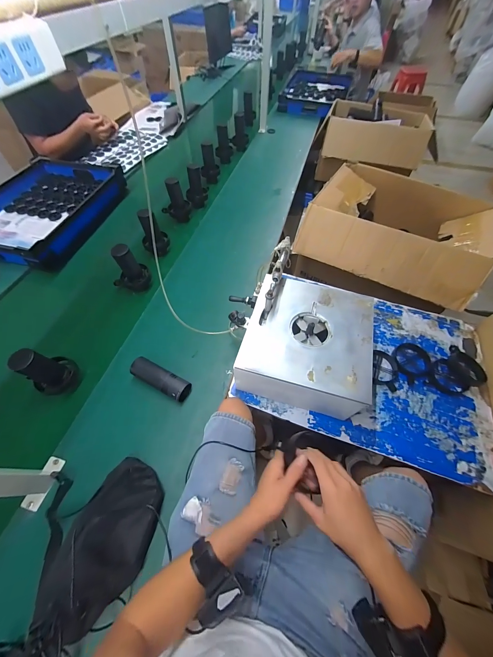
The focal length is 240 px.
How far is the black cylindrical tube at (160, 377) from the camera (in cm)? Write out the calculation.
Edge pixels: (131, 363), (188, 395)
True size ≈ 17.6 cm
Size in the image = √((188 − 131)² + (395 − 363)²) = 65 px
Distance from the camera = focal length × true size ÷ size in the image = 240 × 17.6 ÷ 65 = 65.0 cm
